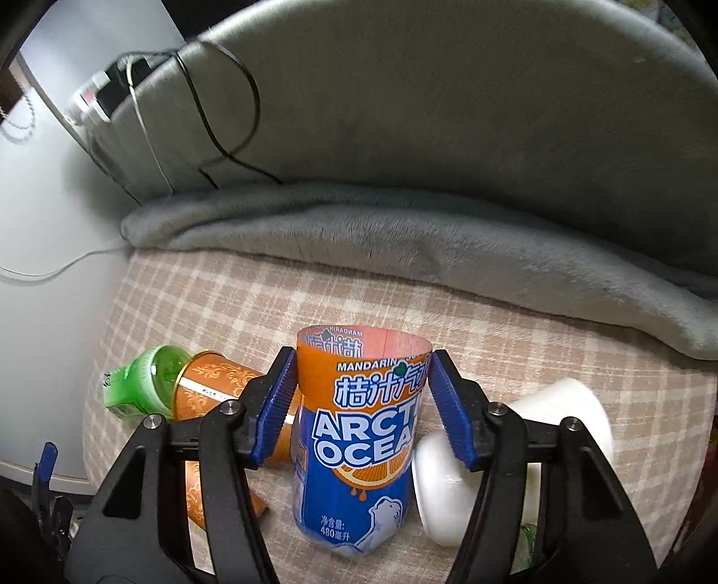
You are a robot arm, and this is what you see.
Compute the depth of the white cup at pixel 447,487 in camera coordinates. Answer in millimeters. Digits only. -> 91
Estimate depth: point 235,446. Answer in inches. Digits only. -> 2.5
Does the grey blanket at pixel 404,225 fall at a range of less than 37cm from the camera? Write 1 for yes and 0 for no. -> 1
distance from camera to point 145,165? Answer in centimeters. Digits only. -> 24.4
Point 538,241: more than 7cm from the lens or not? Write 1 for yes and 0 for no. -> 1
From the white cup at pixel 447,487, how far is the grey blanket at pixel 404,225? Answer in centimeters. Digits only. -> 15.1
